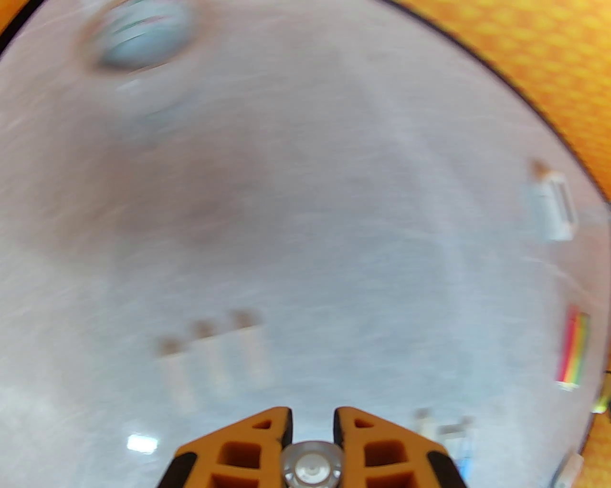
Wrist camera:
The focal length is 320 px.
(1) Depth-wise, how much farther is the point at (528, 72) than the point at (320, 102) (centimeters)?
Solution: 9.5
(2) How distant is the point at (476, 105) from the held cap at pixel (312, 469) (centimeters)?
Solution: 36.5
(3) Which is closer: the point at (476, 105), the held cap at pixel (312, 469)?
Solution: held cap at pixel (312, 469)
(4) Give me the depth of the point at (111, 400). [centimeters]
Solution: 15.3
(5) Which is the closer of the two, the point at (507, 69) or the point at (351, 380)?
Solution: point at (351, 380)
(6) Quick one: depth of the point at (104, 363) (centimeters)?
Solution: 15.4
